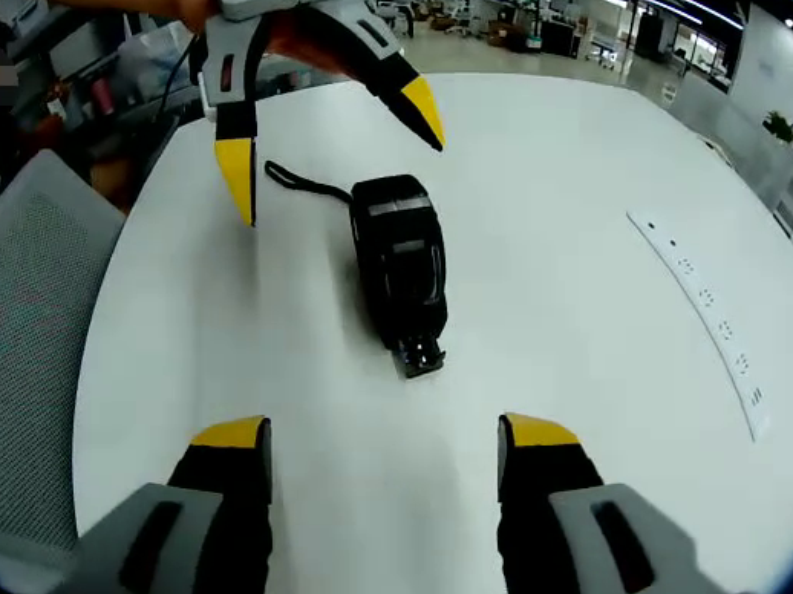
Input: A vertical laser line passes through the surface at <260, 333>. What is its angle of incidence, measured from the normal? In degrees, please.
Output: Approx. 0 deg.
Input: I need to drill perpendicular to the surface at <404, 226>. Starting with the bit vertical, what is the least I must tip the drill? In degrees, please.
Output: Approx. 27 deg.
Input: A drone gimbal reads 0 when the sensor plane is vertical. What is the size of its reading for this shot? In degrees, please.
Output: Approx. 56 deg.
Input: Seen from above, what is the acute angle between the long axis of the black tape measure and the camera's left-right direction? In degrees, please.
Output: Approx. 56 deg.
